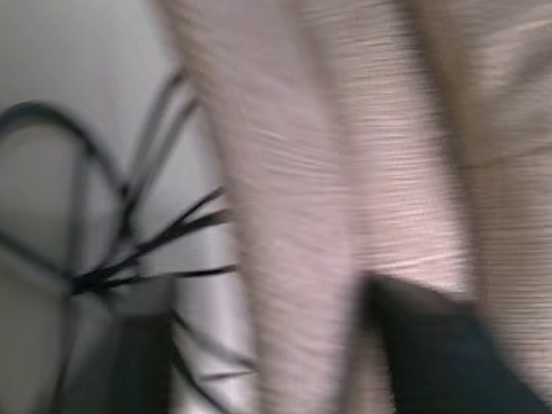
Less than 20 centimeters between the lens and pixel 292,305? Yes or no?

yes

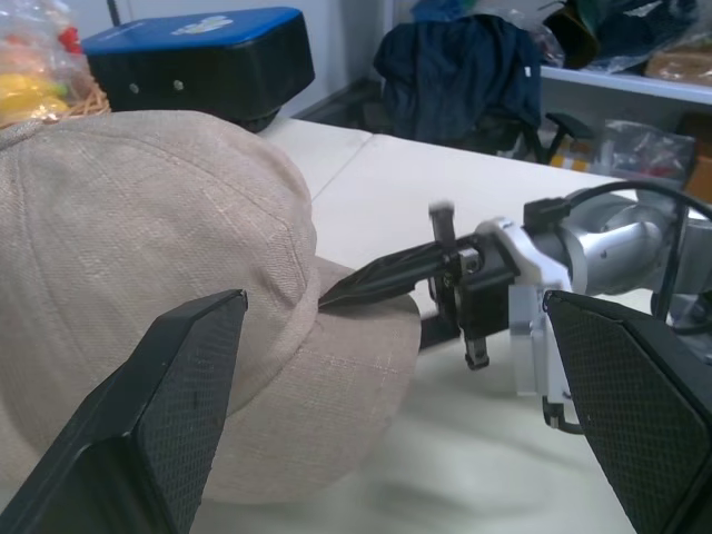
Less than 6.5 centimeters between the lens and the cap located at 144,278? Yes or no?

no

